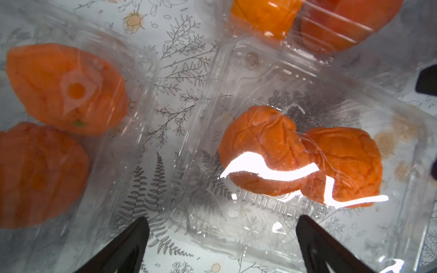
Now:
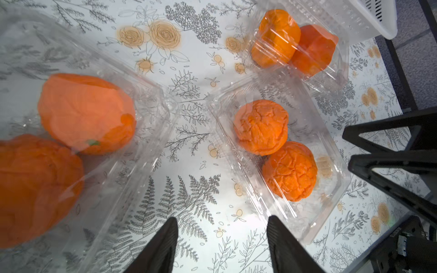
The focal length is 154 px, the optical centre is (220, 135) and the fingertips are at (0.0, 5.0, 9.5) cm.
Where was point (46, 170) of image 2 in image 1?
[33, 158]
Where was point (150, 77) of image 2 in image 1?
[139, 35]
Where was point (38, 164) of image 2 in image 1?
[23, 153]
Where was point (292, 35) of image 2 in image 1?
out of view
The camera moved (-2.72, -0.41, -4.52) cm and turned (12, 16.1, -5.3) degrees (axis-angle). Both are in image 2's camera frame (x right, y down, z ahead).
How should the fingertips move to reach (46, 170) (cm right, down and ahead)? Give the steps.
Same point in image 1: (33, 158)
Lens distortion: small
With the camera's turn undone = (33, 158) rotated by (-12, -16.1, 5.3) degrees = (-163, 186)
Shift in x = -163 − 46 = -209 px
Pixels from centre = -163 − 220 = -383 px
Depth = (focal length × move right − pixels from centre × move ahead) ÷ shift = (154 × (-2.72) − (-383) × (-4.52)) ÷ (-209) = (-418.88 − 1731.16) ÷ (-209) = -2150.04 ÷ (-209) = 10.3 cm
Right of the camera ≈ -11.7 cm
Down from the camera ≈ 2.2 cm
From the fingertips = (right, down, depth) − fingertips = (-11.7, 2.2, 10.3) − (0.0, 5.0, 9.5) = (-11.7, -2.8, 0.8) cm
Would the fingertips close on that exact spot? no
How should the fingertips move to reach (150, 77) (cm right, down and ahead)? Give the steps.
Same point in image 1: (139, 35)
Lens distortion: small
With the camera's turn undone = (139, 35) rotated by (-12, -16.1, 5.3) degrees = (98, 53)
Shift in x = 98 − 150 = -52 px
Pixels from centre = 98 − 220 = -122 px
Depth = (focal length × move right − pixels from centre × move ahead) ÷ shift = (154 × (-2.72) − (-122) × (-4.52)) ÷ (-52) = (-418.88 − 551.44) ÷ (-52) = -970.32 ÷ (-52) = 18.7 cm
Right of the camera ≈ -8.6 cm
Down from the camera ≈ -6.7 cm
From the fingertips = (right, down, depth) − fingertips = (-8.6, -6.7, 18.7) − (0.0, 5.0, 9.5) = (-8.6, -11.7, 9.2) cm
Would the fingertips close on that exact spot? no
